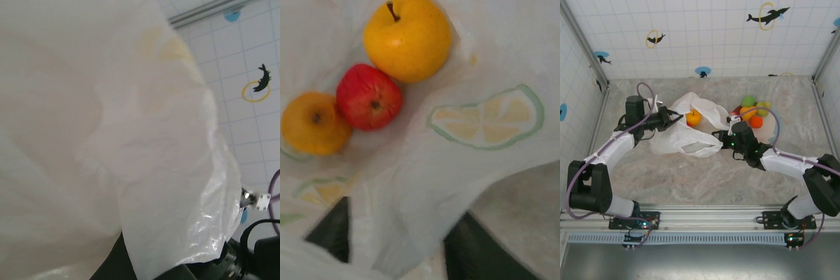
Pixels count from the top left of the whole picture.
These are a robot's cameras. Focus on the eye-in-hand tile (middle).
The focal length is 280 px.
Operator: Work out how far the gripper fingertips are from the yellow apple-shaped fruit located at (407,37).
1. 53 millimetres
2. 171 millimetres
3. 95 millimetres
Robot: 2
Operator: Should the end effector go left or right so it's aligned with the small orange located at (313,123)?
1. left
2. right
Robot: 1
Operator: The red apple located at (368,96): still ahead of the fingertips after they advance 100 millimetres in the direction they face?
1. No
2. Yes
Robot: 2
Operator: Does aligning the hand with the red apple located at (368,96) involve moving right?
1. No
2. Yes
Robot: 1
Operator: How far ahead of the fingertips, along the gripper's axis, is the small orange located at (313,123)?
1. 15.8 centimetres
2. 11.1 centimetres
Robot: 1
